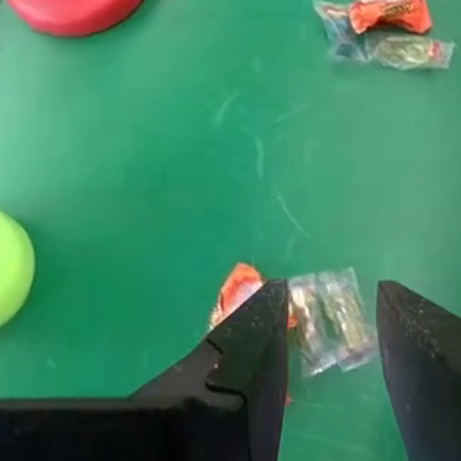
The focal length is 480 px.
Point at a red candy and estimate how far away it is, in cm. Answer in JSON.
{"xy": [401, 13], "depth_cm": 42.0}
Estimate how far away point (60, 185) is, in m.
0.412
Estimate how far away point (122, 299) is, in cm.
38.4
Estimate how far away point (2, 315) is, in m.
0.360
